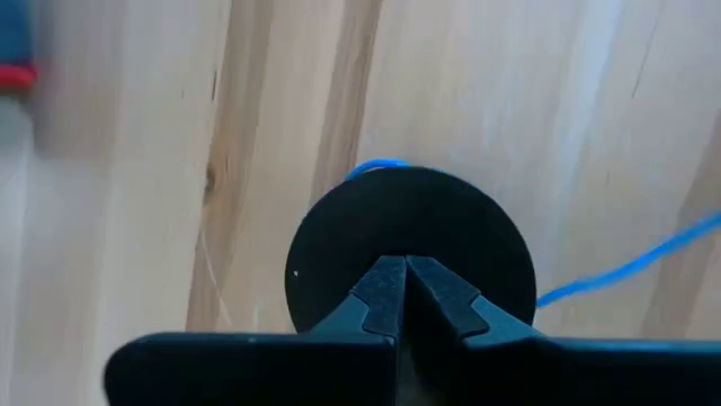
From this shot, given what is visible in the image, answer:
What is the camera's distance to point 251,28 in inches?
5.17

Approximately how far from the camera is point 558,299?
11.9 centimetres

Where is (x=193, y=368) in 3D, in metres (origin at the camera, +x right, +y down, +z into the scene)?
(-0.017, 0.016, 0.036)

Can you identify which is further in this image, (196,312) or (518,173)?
(196,312)

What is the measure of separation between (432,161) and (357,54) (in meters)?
0.045

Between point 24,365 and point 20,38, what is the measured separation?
0.446ft

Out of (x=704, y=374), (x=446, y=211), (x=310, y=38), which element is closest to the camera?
(x=704, y=374)

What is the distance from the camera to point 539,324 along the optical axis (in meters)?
0.120

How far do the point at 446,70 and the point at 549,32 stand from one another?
1.32 inches

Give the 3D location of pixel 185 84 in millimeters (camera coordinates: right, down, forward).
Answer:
(-68, -46, 137)

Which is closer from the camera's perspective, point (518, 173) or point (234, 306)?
point (518, 173)

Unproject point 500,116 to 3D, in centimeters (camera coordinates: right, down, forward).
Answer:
(4.5, -2.9, 11.8)

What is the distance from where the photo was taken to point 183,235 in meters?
0.141

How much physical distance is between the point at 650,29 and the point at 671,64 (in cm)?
1.2

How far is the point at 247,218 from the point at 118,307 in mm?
69

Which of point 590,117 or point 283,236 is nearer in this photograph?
point 590,117

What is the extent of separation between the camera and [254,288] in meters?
0.137

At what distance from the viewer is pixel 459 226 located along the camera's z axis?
0.337 ft

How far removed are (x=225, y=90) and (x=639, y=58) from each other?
138 millimetres

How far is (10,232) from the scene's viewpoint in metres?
0.155

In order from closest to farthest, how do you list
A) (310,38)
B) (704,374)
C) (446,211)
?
(704,374) → (446,211) → (310,38)

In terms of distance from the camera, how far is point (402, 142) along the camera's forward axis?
12.4 centimetres

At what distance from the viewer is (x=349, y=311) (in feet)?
0.220
